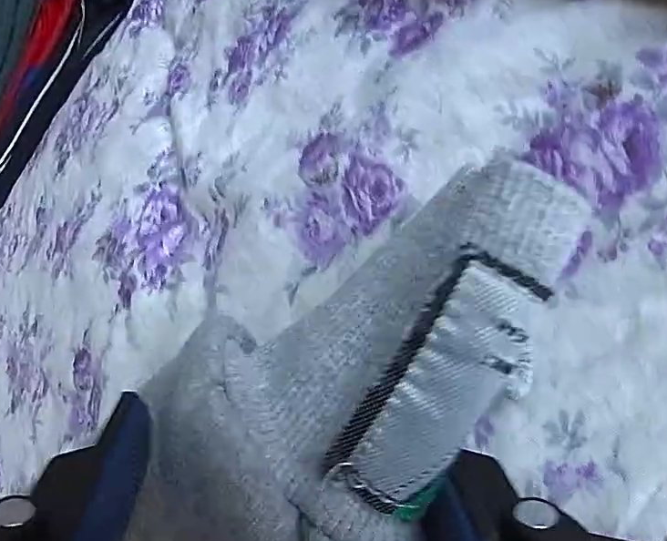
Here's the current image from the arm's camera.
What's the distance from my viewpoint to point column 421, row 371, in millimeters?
Depth: 92 mm.
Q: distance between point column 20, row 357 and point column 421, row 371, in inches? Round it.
Straight line: 12 in.
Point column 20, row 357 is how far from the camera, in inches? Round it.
Approximately 13 in.
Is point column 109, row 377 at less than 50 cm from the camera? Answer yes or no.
yes
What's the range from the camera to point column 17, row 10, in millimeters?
Point column 17, row 10 sits about 330 mm away.
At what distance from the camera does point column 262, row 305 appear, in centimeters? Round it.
Roughly 18 cm.
